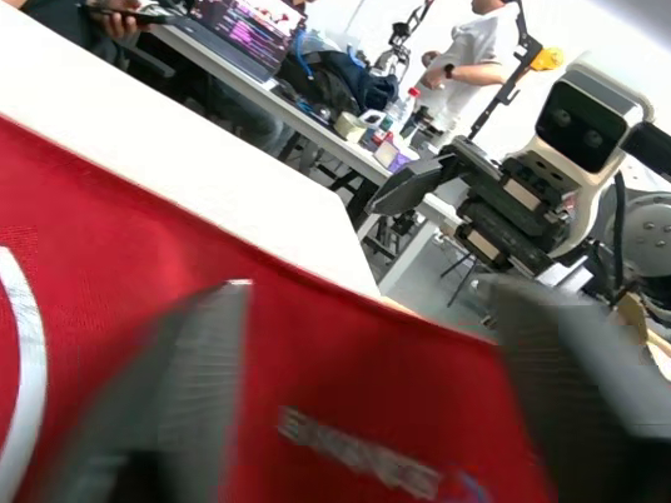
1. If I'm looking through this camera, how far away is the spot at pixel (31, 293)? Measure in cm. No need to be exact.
9
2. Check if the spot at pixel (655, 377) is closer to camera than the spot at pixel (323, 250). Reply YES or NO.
YES
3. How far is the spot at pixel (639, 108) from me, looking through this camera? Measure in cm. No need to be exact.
22
